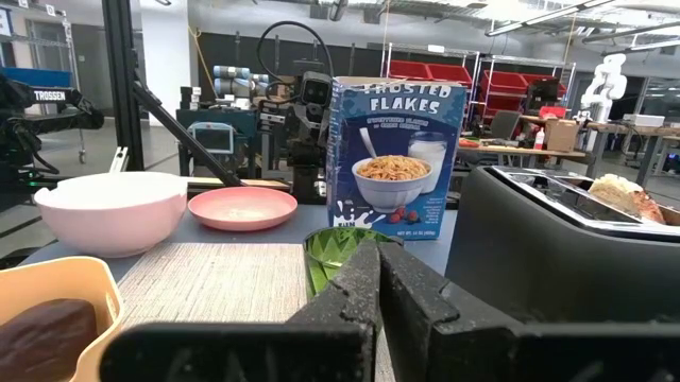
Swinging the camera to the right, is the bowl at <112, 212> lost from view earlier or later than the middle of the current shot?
earlier
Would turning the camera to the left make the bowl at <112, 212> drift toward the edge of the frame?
no
